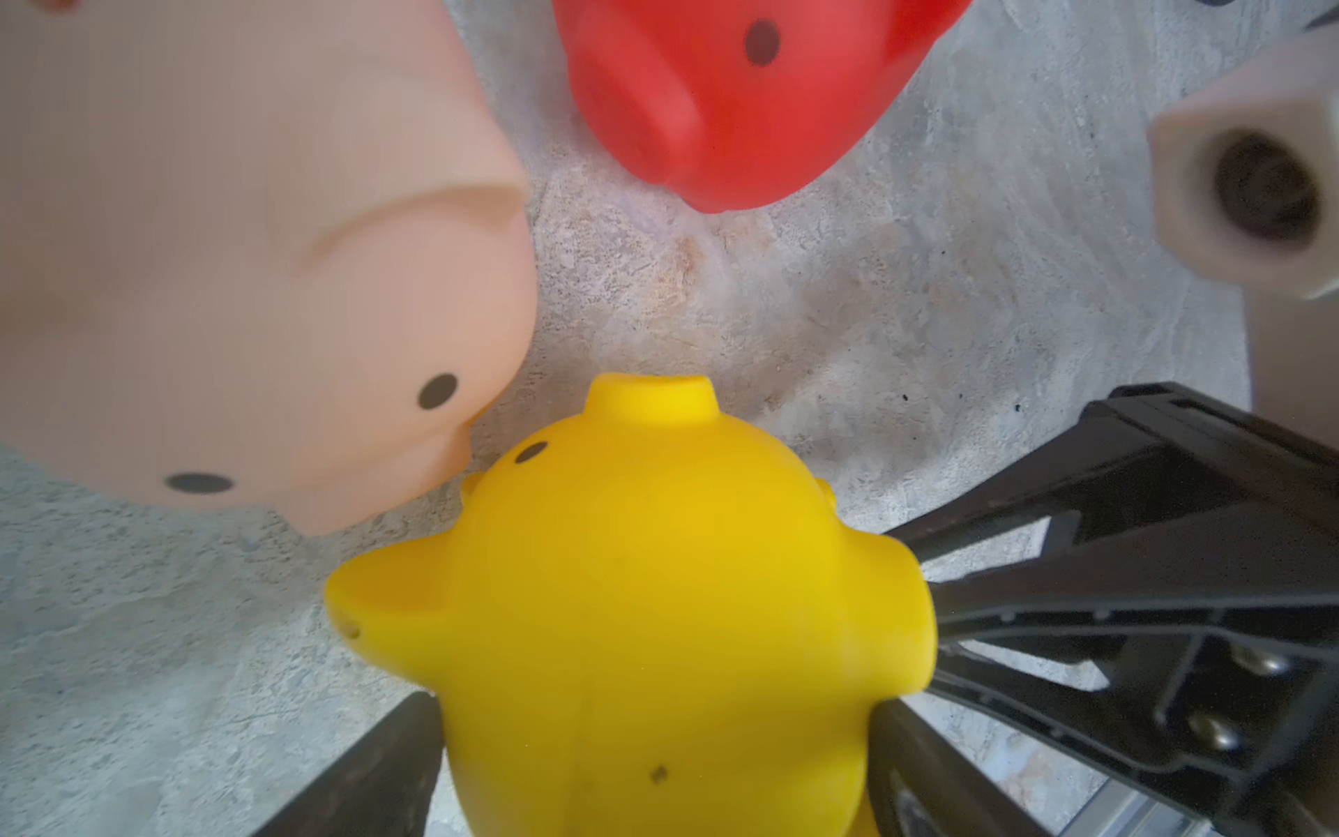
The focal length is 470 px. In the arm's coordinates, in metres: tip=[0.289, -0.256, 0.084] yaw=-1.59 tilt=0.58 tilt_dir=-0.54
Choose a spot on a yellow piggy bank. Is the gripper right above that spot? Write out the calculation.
Yellow piggy bank: at (708, 725)
Going straight down, the gripper lands at: (650, 704)
Error right in the picture ≈ 0.004 m
Error up in the picture ≈ 0.006 m (as if seen from straight overhead; perspective puts the point's pixel below the landing spot)
Picture right, in the arm's axes = (cos(yaw), sin(yaw)) = (cos(-1.59), sin(-1.59)) = (-0.019, -1.000)
Picture up, in the arm's axes = (-sin(yaw), cos(yaw)) = (1.000, -0.019)
Move = error right × picture right + error up × picture up = 0.004 × (-0.019, -1.000) + 0.006 × (1.000, -0.019) = (0.006, -0.004) m
New position = tip + move = (0.289, -0.256) + (0.006, -0.004) = (0.295, -0.260) m
Distance to move = √(0.006² + (-0.004)²) = 0.007 m
Lined up (within 0.02 m)? 0.007 < 0.02, so yes
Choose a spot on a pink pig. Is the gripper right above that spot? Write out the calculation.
Pink pig: at (267, 259)
Going straight down, the gripper lands at: (650, 704)
Error right in the picture ≈ -0.058 m
Error up in the picture ≈ 0.072 m
Picture right, in the arm's axes = (cos(yaw), sin(yaw)) = (cos(-1.59), sin(-1.59)) = (-0.019, -1.000)
Picture up, in the arm's axes = (-sin(yaw), cos(yaw)) = (1.000, -0.019)
Move = error right × picture right + error up × picture up = -0.058 × (-0.019, -1.000) + 0.072 × (1.000, -0.019) = (0.073, 0.057) m
New position = tip + move = (0.289, -0.256) + (0.073, 0.057) = (0.362, -0.199) m
Distance to move = √(0.073² + 0.057²) = 0.093 m
Lined up (within 0.02 m)? 0.093 ≥ 0.02, so no
